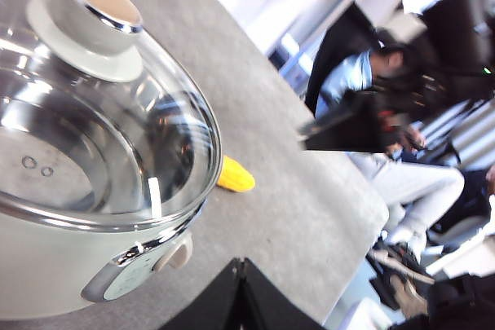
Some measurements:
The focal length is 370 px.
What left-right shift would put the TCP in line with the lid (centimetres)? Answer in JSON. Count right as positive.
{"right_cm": -13.7}
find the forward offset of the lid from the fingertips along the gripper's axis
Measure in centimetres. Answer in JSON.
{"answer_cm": 24.1}
